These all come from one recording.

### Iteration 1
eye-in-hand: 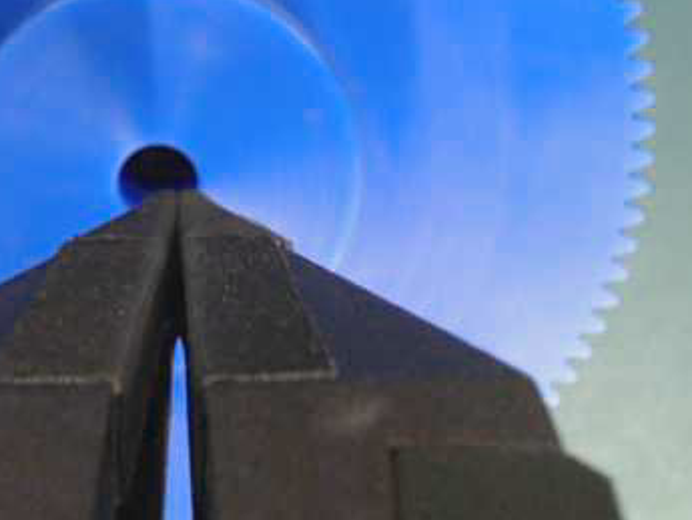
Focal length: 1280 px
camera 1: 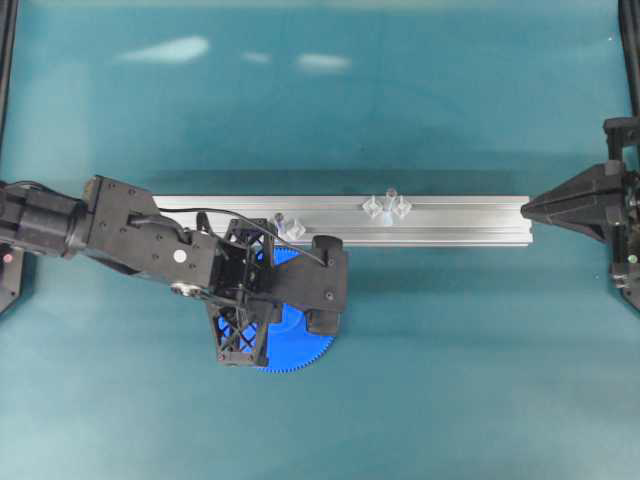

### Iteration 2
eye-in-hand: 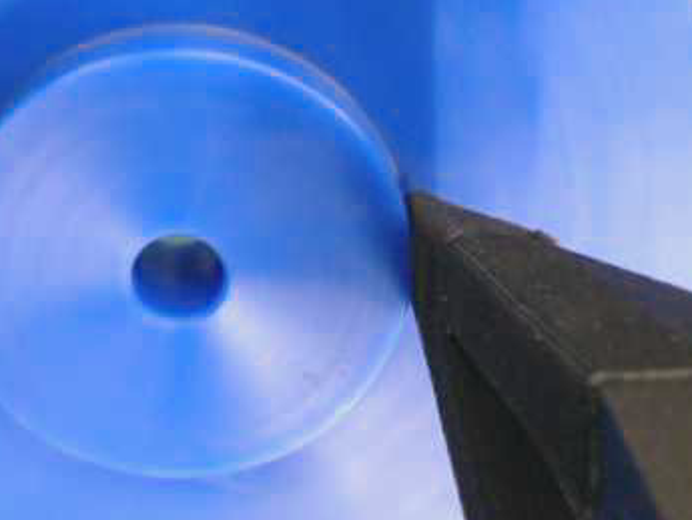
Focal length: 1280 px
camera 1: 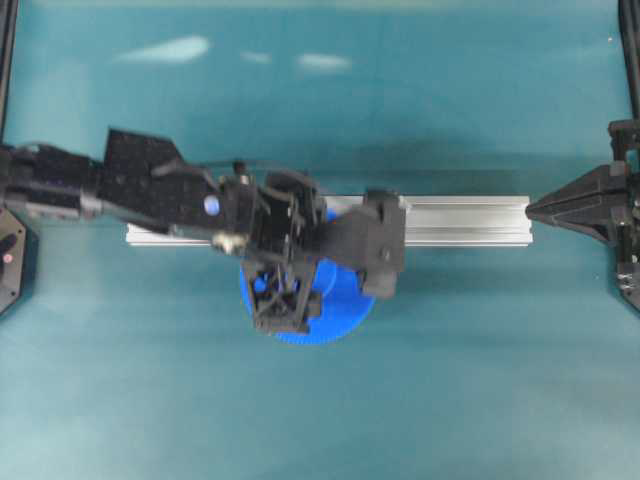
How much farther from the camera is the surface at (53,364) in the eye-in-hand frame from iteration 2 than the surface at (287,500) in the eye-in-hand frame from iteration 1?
7.6 cm
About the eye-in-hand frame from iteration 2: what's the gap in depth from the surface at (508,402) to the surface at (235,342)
approx. 4.4 cm
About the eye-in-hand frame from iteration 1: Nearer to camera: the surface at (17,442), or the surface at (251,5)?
the surface at (17,442)
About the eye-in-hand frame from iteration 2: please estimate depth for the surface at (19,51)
approx. 16.8 cm
